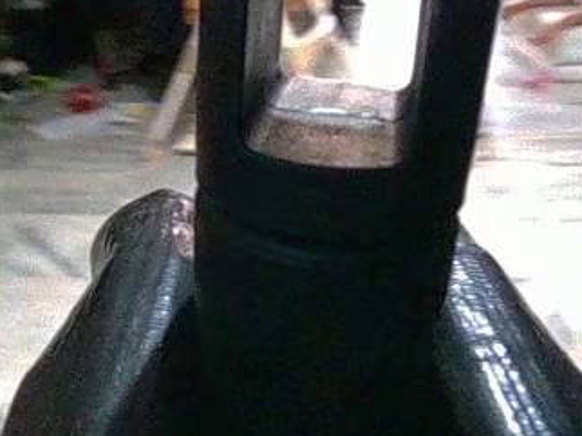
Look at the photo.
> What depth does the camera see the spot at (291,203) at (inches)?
2.3 inches.
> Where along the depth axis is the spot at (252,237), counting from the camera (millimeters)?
60 millimeters.
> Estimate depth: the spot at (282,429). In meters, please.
0.067 meters.
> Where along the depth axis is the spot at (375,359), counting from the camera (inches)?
2.5 inches.
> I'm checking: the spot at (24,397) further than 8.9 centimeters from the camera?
No.
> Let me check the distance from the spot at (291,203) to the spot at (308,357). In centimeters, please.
1.4 centimeters.
